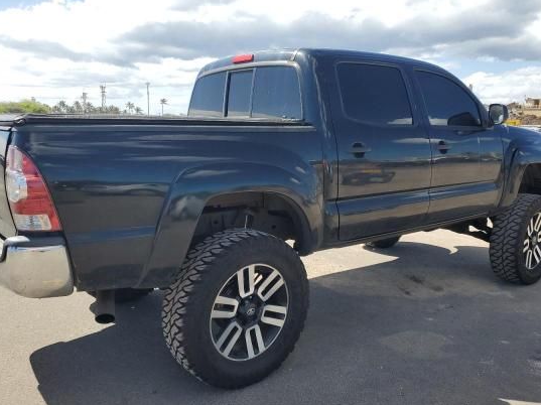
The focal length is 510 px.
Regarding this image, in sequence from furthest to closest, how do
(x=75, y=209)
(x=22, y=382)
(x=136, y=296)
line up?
(x=136, y=296)
(x=22, y=382)
(x=75, y=209)

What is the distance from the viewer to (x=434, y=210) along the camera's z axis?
4.15 meters

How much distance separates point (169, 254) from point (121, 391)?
0.89 metres

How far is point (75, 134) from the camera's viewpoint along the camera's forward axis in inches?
93.0

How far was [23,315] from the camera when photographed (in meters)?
3.89

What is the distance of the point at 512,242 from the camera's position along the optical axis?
4.73m

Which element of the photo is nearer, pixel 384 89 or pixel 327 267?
pixel 384 89

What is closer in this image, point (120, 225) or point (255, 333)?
point (120, 225)

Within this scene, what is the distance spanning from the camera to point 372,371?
3151mm

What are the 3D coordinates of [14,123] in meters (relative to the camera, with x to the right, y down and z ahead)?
(-1.15, -0.35, 2.31)

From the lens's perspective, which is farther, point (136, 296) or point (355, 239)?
point (136, 296)

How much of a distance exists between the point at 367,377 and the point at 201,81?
2.88m

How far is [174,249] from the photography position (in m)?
2.66

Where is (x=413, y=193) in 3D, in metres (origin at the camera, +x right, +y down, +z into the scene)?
(1.09, -0.06, 3.92)

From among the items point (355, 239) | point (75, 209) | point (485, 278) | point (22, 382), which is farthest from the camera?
point (485, 278)

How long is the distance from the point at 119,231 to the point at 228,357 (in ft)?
3.17

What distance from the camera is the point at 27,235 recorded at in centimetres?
236

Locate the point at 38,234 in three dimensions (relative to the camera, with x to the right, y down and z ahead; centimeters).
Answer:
(-107, 15, 236)

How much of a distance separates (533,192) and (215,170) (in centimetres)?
424

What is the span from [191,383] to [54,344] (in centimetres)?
111

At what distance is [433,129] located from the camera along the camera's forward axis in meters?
4.09

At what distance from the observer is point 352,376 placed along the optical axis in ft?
10.1

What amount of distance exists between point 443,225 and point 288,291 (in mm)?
1991
